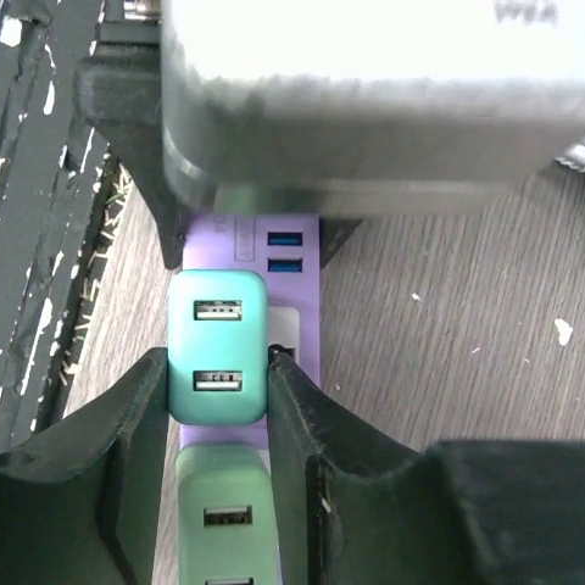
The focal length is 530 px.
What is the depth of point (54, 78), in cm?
22.3
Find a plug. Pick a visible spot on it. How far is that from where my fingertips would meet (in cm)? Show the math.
Where the fingertips would meet: pixel (215, 363), depth: about 14.9 cm
Plug: pixel (216, 297), depth: about 13.5 cm
Forward = object depth - fingertip depth = 13.5 - 14.9 = -1.4 cm
Right of the fingertips: about 0.0 cm
Down from the fingertips: about -1.8 cm
Straight-line distance = sqrt(forward^2 + right^2 + down^2) = sqrt((-1.4)^2 + 0.0^2 + (-1.8)^2) = 2.3 cm
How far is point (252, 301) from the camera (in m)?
0.135
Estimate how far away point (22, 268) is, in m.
0.222
